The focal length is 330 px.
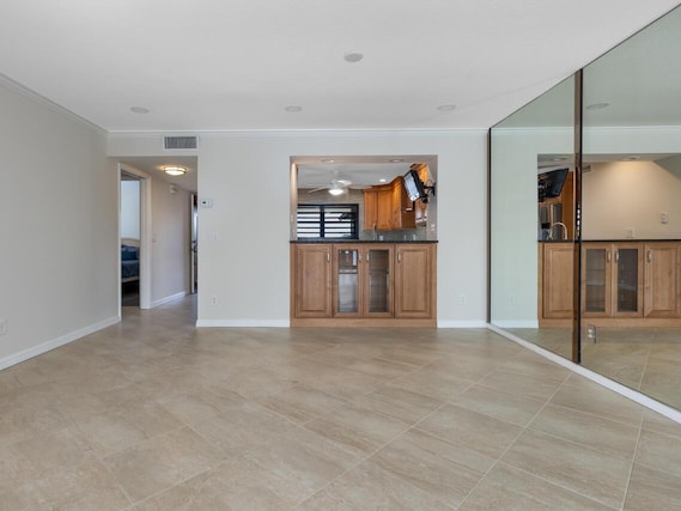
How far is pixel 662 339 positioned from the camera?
3.16 m

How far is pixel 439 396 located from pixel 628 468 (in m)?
0.94

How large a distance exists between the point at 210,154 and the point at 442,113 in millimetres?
2741

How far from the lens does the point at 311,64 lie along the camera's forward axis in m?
2.50

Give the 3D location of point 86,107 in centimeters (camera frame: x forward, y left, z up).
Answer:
(329, 251, 147)

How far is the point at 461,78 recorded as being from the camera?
8.91ft

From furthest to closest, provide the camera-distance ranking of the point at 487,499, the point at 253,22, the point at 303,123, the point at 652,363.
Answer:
the point at 303,123, the point at 652,363, the point at 253,22, the point at 487,499

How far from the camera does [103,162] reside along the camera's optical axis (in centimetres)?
400

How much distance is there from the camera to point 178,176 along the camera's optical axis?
5.42m

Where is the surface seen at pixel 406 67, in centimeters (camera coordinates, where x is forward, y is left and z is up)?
(255, -51, 146)

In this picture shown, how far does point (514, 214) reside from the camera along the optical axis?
3775 mm

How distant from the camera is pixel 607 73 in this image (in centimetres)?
256

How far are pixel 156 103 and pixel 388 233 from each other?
14.6 ft

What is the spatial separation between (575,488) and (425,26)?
8.32 feet

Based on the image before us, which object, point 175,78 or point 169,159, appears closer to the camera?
point 175,78

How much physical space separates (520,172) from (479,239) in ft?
2.90

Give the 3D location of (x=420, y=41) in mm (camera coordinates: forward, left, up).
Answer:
(2216, -545, 1450)

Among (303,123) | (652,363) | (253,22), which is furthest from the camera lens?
(303,123)

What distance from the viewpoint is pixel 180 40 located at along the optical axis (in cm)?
220

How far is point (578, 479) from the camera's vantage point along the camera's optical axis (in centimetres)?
136

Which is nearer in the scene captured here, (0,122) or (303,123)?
(0,122)

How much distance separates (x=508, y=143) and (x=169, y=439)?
4.15 meters

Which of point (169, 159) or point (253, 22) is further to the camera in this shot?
point (169, 159)
